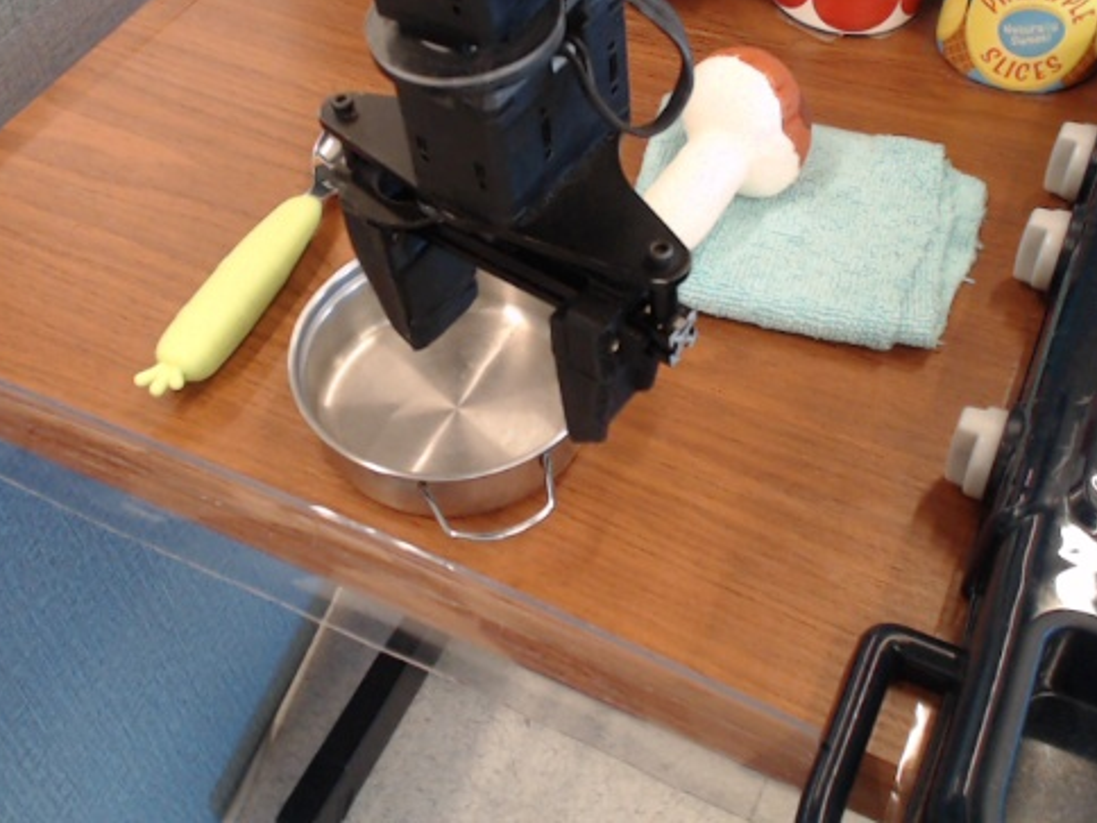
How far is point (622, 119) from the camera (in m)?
0.312
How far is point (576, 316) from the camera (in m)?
0.295
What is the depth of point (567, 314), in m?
0.300
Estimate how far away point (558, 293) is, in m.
0.309
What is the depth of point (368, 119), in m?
0.323
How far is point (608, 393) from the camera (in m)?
0.307
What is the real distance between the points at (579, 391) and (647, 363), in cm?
2.7
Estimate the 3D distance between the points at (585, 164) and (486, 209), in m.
0.027
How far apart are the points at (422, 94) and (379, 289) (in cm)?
9.2
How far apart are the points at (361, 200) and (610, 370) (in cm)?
7.4
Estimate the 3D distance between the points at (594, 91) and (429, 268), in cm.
7.4
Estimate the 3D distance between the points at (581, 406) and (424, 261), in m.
0.058
